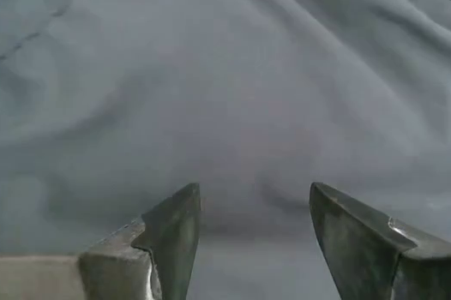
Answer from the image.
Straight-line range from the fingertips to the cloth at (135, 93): 9 centimeters.
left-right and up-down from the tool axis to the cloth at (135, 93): Left by 6 centimeters, up by 3 centimeters.
